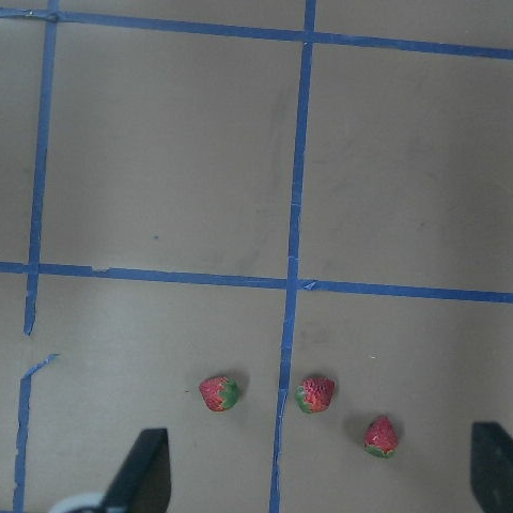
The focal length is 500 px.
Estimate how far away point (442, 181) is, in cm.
48.2
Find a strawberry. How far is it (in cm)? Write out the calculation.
Pixel: (314, 392)
Endpoints: (295, 395), (331, 395)
Apparent size = 331 − 295 = 36 px
Physical size ≈ 3.3 cm
Distance = focal length × physical size / apparent size = 500 × 3.3 / 36 = 45.8 cm
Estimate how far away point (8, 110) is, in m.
0.464
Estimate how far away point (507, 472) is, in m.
0.122
